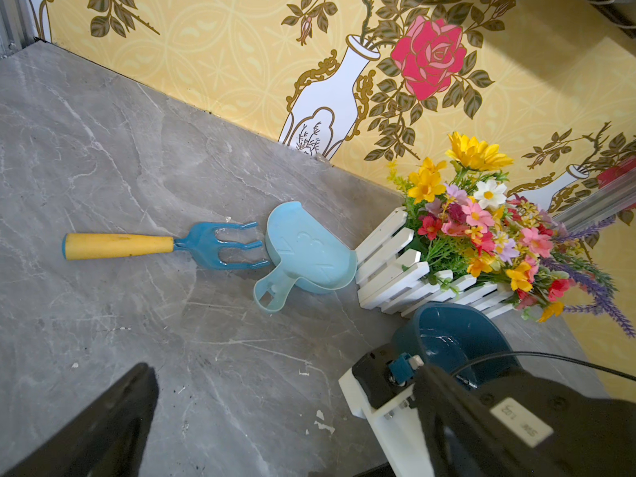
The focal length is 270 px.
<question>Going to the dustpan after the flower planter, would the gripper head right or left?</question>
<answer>left</answer>
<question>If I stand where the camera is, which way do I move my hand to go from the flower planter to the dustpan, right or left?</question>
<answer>left</answer>
